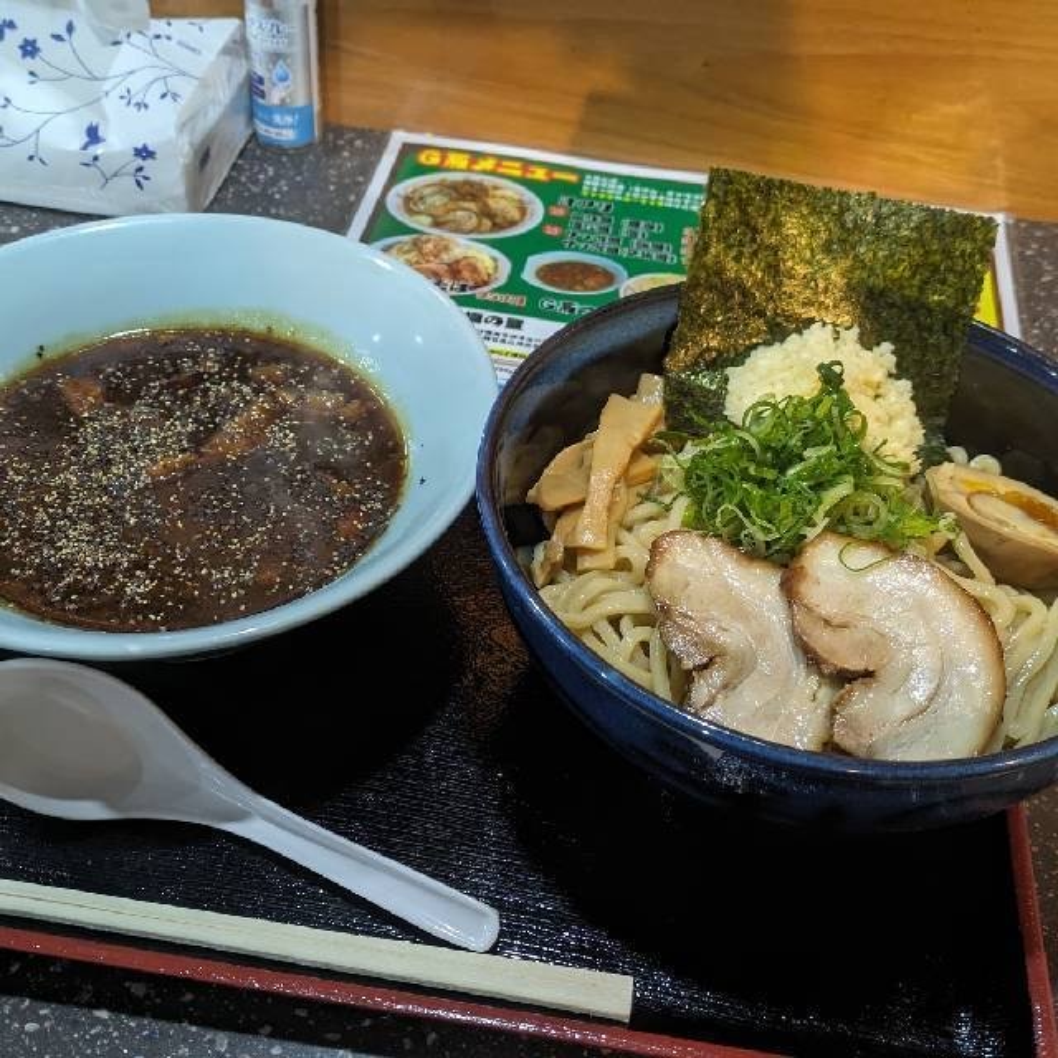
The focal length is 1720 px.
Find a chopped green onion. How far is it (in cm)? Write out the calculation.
Location: (799, 478)
Edges: (670, 465), (951, 521)
Size in the image = sqrt((951 - 670)^2 + (521 - 465)^2) = 287 px
Real size: about 9.2 cm
Depth = focal length * real size / size in the image = 1720 * 9.2 / 287 = 55.1 cm
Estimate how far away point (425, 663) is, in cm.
58.3
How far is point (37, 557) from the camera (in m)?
0.572
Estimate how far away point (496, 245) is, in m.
0.807
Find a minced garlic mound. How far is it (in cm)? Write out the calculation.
Location: (858, 384)
Edges: (748, 357), (916, 410)
Size in the image = sqrt((916 - 748)^2 + (410 - 357)^2) = 176 px
Real size: about 5.9 cm
Depth = focal length * real size / size in the image = 1720 * 5.9 / 176 = 57.7 cm
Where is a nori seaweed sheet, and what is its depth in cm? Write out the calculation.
Location: (824, 281)
Edges: (681, 298), (986, 268)
Size in the image = sqrt((986 - 681)^2 + (298 - 268)^2) = 306 px
Real size: about 10.2 cm
Depth = focal length * real size / size in the image = 1720 * 10.2 / 306 = 57.3 cm
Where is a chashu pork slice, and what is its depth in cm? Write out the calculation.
Location: (898, 650)
Edges: (812, 541), (979, 751)
Size in the image = sqrt((979 - 812)^2 + (751 - 541)^2) = 268 px
Real size: about 8.0 cm
Depth = focal length * real size / size in the image = 1720 * 8.0 / 268 = 51.3 cm
